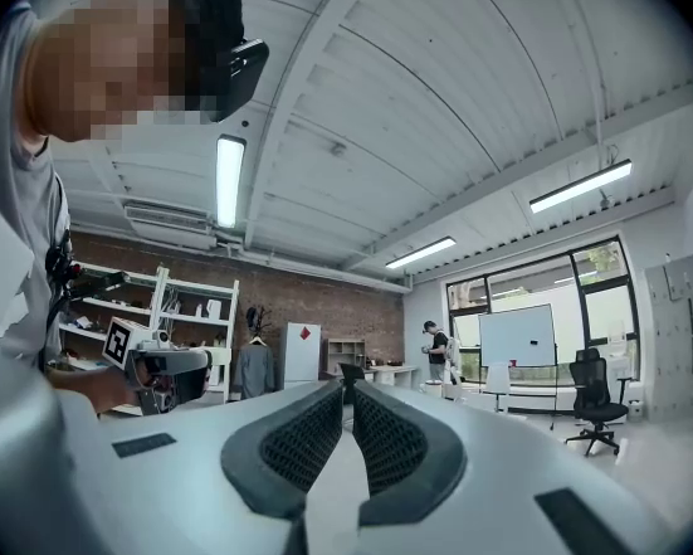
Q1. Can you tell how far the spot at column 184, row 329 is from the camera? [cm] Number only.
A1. 226.5

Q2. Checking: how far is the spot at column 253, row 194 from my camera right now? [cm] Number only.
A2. 180.1

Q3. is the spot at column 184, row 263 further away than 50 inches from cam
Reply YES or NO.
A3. YES.

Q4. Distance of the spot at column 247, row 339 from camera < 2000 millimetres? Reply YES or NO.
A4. NO.

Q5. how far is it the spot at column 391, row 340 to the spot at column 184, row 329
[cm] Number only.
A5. 420.8

